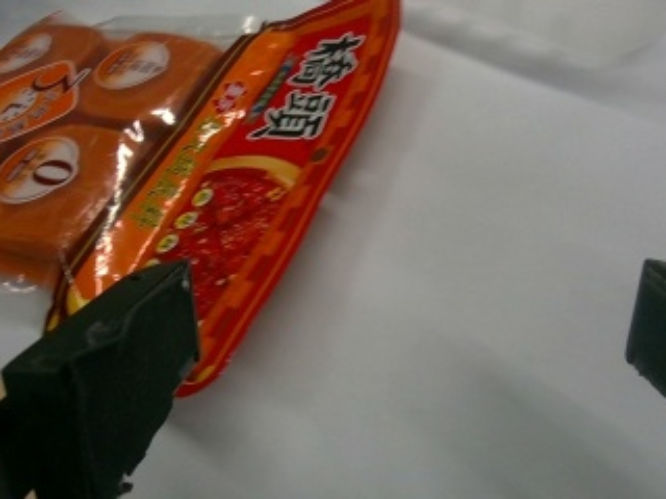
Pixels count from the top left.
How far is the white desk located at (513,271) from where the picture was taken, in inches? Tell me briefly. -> The white desk located at (513,271) sits about 5.8 inches away.
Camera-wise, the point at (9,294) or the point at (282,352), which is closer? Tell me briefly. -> The point at (282,352), by the look of it.
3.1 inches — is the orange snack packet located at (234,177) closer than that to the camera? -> No
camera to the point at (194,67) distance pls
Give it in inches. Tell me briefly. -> The camera is 8.5 inches from the point at (194,67).
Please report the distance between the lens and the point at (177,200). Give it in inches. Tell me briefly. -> It's about 7.3 inches away.
